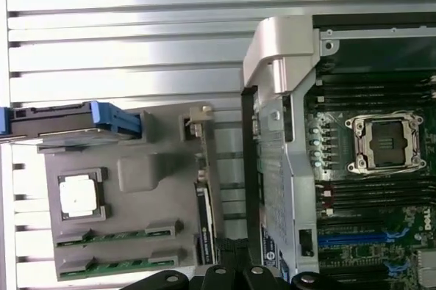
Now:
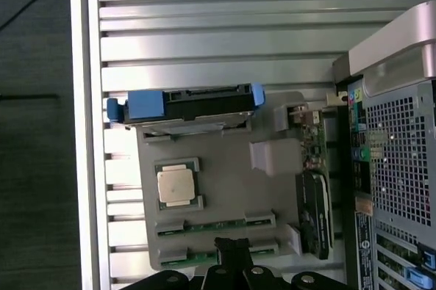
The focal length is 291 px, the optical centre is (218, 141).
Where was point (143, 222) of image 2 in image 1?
[50, 232]
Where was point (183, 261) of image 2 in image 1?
[83, 271]
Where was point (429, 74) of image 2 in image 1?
[277, 90]
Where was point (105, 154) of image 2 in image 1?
[13, 164]
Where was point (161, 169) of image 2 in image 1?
[64, 180]
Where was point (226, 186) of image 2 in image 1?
[132, 197]
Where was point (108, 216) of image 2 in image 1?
[16, 226]
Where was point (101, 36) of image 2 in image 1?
[9, 46]
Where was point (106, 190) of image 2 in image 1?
[14, 200]
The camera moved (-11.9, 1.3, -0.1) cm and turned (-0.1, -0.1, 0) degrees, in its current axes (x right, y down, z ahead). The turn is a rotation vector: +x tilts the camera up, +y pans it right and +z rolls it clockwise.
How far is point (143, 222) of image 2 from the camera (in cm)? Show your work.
Same point in image 1: (50, 232)
Lens distortion: small
Corrected for the turn = (50, 232) rotated by (0.1, 0.1, 0) degrees = (51, 231)
Shift in x = 51 − 143 = -92 px
Pixels from centre = 51 − 218 = -167 px
Depth = (focal length × move right − pixels from centre × move ahead) ÷ shift = (291 × (-11.9) − (-167) × (-0.1)) ÷ (-92) = (-3462.9 − 16.7) ÷ (-92) = -3479.6 ÷ (-92) = 37.8 cm
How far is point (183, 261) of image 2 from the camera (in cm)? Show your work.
Same point in image 1: (83, 271)
Lens distortion: small
Corrected for the turn = (83, 271) rotated by (0.1, 0.1, 0) degrees = (84, 270)
Shift in x = 84 − 183 = -99 px
Pixels from centre = 84 − 218 = -134 px
Depth = (focal length × move right − pixels from centre × move ahead) ÷ shift = (291 × (-11.9) − (-134) × (-0.1)) ÷ (-99) = (-3462.9 − 13.4) ÷ (-99) = -3476.3 ÷ (-99) = 35.1 cm
